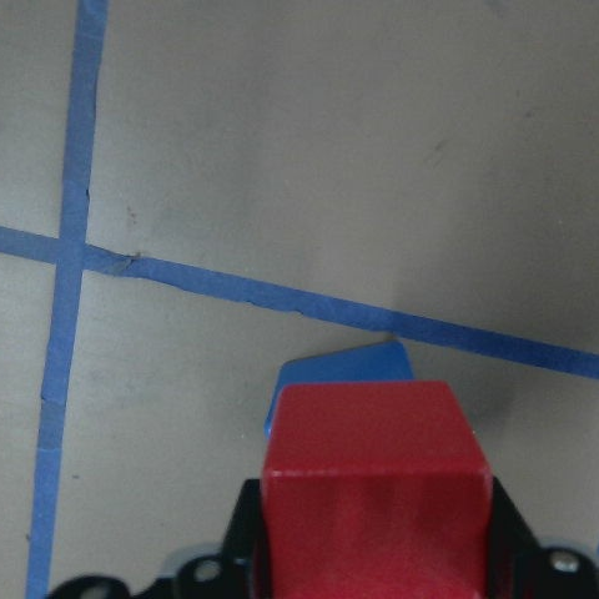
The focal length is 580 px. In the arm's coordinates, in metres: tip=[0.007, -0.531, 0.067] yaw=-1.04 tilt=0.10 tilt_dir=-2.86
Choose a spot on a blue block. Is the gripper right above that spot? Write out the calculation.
Blue block: pixel (382, 361)
Where the gripper would land: (368, 508)
Error right in the picture: about 0.007 m
Error up in the picture: about 0.025 m
Picture right, in the arm's axes = (cos(yaw), sin(yaw)) = (cos(-1.04), sin(-1.04)) = (0.506, -0.862)
Picture up, in the arm's axes = (-sin(yaw), cos(yaw)) = (0.862, 0.506)
Move = error right * picture right + error up * picture up = 0.007 * (0.506, -0.862) + 0.025 * (0.862, 0.506) = (0.025, 0.007) m
Target = tip + move = (0.007, -0.531) + (0.025, 0.007) = (0.032, -0.524) m
Length of the move = sqrt(0.025^2 + 0.007^2) = 0.026 m
Lined up (within 0.02 m)? 0.026 >= 0.02, so no
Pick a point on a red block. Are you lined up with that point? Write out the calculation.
Red block: pixel (377, 479)
Where the gripper would land: (368, 508)
Error right in the picture: about 0.001 m
Error up in the picture: about 0.025 m
Picture right, in the arm's axes = (cos(yaw), sin(yaw)) = (cos(-1.04), sin(-1.04)) = (0.506, -0.862)
Picture up, in the arm's axes = (-sin(yaw), cos(yaw)) = (0.862, 0.506)
Move = error right * picture right + error up * picture up = 0.001 * (0.506, -0.862) + 0.025 * (0.862, 0.506) = (0.022, 0.012) m
Target = tip + move = (0.007, -0.531) + (0.022, 0.012) = (0.029, -0.519) m
Length of the move = sqrt(0.022^2 + 0.012^2) = 0.025 m
Lined up (within 0.02 m)? 0.025 >= 0.02, so no
